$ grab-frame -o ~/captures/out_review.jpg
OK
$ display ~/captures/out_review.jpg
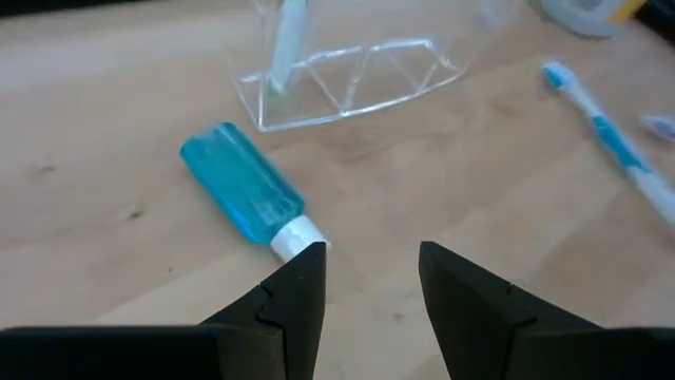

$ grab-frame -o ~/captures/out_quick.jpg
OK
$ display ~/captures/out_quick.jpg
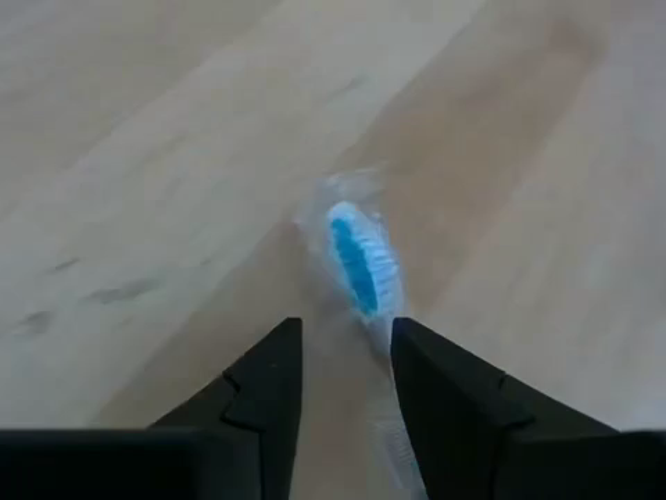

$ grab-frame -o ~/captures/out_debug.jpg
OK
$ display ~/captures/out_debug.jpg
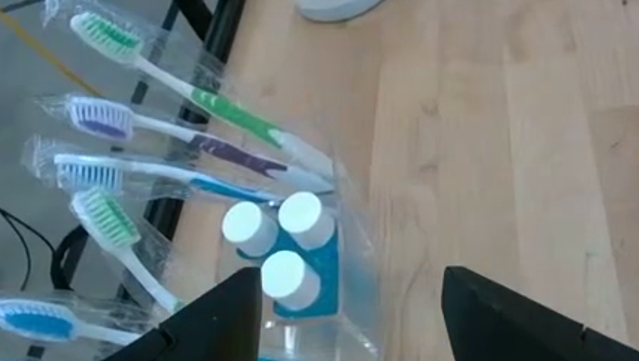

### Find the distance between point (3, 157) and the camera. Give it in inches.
Close to 84.2 inches.

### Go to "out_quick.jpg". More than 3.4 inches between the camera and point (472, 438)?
Nope.

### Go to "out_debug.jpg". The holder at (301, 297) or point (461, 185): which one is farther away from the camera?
Point (461, 185) sits farther back.

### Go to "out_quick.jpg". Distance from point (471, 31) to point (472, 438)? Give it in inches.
Approximately 5.8 inches.

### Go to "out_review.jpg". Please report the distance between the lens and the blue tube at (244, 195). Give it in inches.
The depth is 6.4 inches.

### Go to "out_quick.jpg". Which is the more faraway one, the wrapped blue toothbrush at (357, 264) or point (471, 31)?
Point (471, 31) lies farther out.

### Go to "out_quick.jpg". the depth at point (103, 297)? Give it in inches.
Roughly 3.9 inches from the viewpoint.

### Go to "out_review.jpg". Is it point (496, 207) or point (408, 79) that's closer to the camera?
Point (496, 207) is closer.

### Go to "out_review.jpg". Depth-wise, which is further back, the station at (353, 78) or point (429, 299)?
The station at (353, 78) is the more distant one.

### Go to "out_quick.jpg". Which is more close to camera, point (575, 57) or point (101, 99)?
Point (101, 99) is the nearer one.

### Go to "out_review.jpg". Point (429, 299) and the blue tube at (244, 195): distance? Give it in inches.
Around 4.0 inches.

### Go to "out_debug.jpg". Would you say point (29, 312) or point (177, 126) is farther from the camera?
point (177, 126)

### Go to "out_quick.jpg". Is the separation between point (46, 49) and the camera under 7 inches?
Yep.

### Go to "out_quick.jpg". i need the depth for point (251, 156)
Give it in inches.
It's roughly 4.8 inches from the lens.

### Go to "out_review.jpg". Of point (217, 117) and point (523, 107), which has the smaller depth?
That's point (217, 117).

